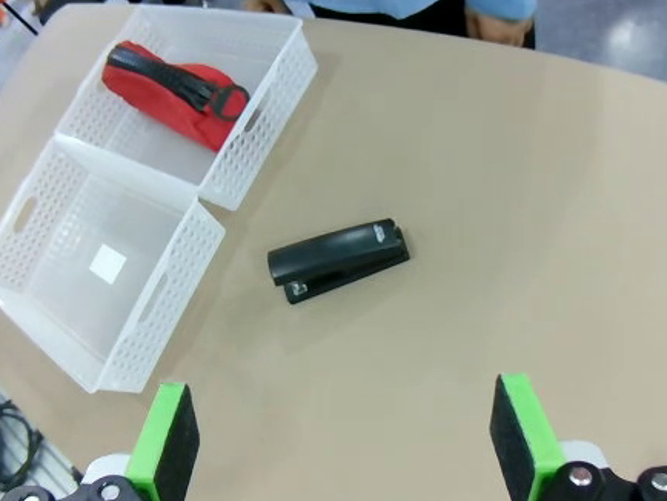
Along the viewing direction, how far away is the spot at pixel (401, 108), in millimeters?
548
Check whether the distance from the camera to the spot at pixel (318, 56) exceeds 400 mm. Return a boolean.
true
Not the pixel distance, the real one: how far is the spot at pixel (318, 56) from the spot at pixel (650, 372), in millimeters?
478
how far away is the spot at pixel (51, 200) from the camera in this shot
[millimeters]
662
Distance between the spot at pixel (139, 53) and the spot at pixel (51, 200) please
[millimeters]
233
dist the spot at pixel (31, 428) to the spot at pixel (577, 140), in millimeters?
835
